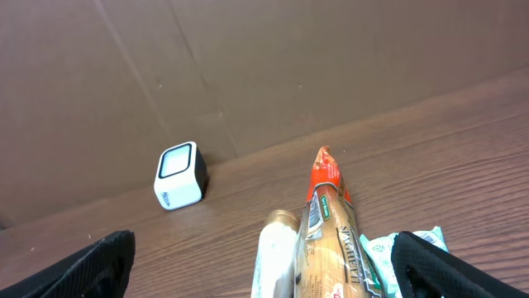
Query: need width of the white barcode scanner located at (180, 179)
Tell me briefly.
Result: Around 0.113 m, I'd say.
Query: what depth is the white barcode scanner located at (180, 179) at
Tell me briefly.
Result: The camera is 0.524 m from the white barcode scanner located at (180, 179).
